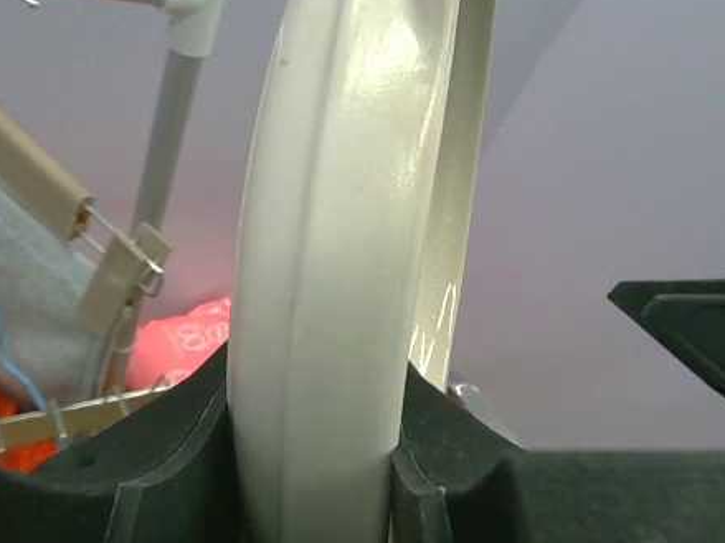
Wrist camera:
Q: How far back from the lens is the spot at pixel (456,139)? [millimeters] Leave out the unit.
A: 211
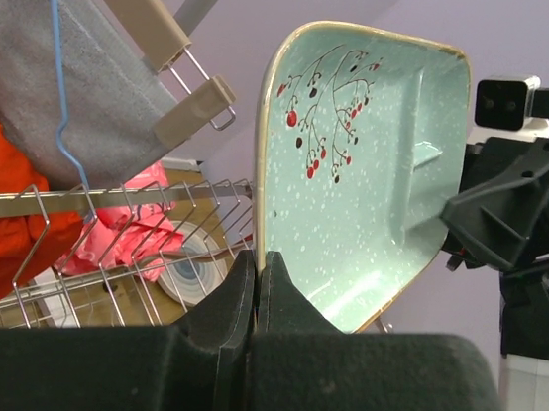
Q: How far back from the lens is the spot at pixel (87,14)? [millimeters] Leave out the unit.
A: 242
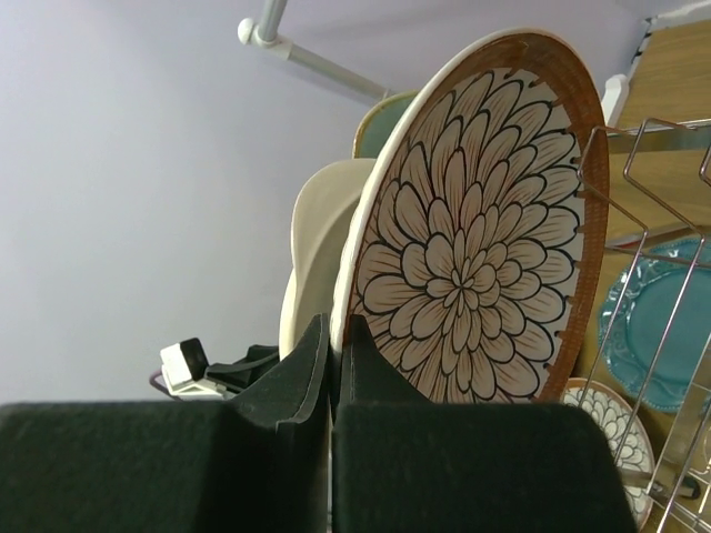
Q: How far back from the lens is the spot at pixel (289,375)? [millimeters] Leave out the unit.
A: 93
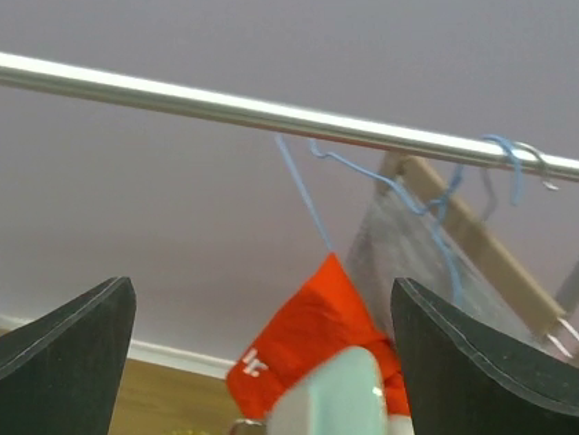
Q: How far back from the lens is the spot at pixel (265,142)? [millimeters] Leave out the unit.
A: 649
